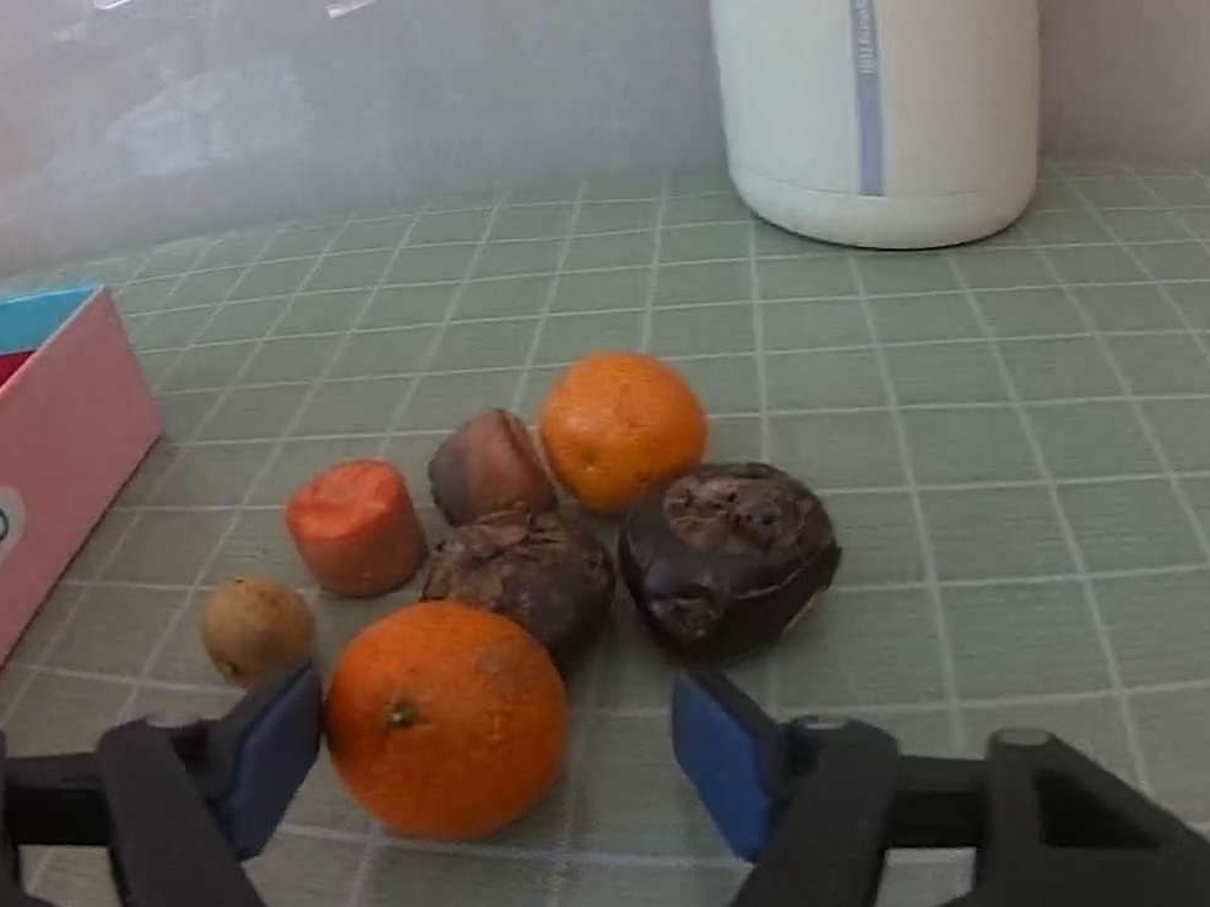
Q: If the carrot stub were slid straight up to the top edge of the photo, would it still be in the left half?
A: yes
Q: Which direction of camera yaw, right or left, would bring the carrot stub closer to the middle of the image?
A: left
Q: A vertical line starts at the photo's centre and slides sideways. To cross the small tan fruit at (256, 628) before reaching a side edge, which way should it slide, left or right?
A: left
